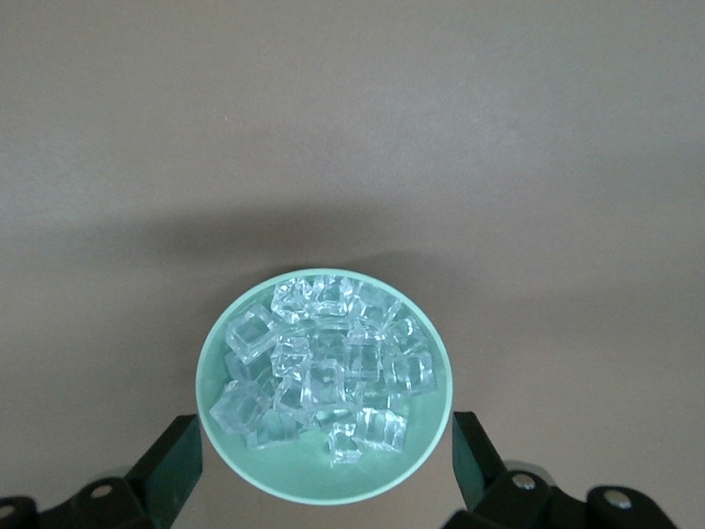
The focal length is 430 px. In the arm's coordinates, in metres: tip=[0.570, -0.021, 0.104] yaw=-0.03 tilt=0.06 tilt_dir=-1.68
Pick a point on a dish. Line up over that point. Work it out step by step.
Dish: at (320, 482)
Going straight down, the gripper lands at: (334, 349)
Offset right in the picture ≈ -0.011 m
Offset up in the picture ≈ -0.078 m
Picture right, in the arm's axes = (cos(yaw), sin(yaw)) = (cos(-0.03), sin(-0.03)) = (1.000, -0.030)
Picture up, in the arm's axes = (-sin(yaw), cos(yaw)) = (0.030, 1.000)
Move = offset right × picture right + offset up × picture up = -0.011 × (1.000, -0.030) + (-0.078) × (0.030, 1.000) = (-0.013, -0.078) m
Target = tip + move = (0.570, -0.021) + (-0.013, -0.078) = (0.557, -0.099) m
Length of the move = √((-0.013)² + (-0.078)²) = 0.079 m
Lined up before the move (within 0.02 m)? 0.079 ≥ 0.02, so no
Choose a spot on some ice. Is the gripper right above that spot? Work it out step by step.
Ice: at (326, 369)
Going straight down, the gripper lands at: (334, 349)
Offset right in the picture ≈ -0.005 m
Offset up in the picture ≈ -0.012 m
Picture right, in the arm's axes = (cos(yaw), sin(yaw)) = (cos(-0.03), sin(-0.03)) = (1.000, -0.030)
Picture up, in the arm's axes = (-sin(yaw), cos(yaw)) = (0.030, 1.000)
Move = offset right × picture right + offset up × picture up = -0.005 × (1.000, -0.030) + (-0.012) × (0.030, 1.000) = (-0.005, -0.012) m
Target = tip + move = (0.570, -0.021) + (-0.005, -0.012) = (0.565, -0.033) m
Length of the move = √((-0.005)² + (-0.012)²) = 0.013 m
Lined up (within 0.02 m)? 0.013 < 0.02, so yes
